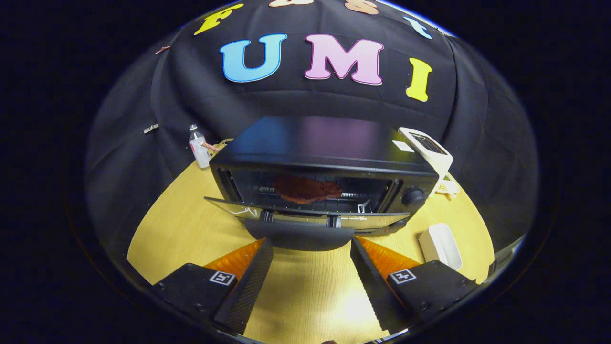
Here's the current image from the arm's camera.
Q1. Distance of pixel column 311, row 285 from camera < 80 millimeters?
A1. no

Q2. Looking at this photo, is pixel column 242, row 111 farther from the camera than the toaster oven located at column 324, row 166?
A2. yes

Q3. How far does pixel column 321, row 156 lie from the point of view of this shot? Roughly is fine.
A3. About 175 millimeters from the camera.

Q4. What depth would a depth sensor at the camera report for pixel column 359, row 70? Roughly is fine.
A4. It's roughly 547 millimeters from the lens.

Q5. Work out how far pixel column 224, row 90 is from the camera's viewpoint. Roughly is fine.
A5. Pixel column 224, row 90 sits about 571 millimeters away.

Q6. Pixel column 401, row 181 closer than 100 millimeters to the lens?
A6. no

